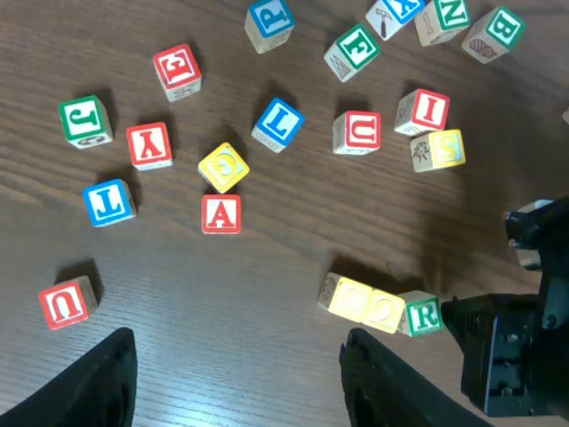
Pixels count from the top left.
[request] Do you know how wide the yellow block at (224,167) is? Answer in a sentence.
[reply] The span of the yellow block at (224,167) from edge to edge is 31 mm.
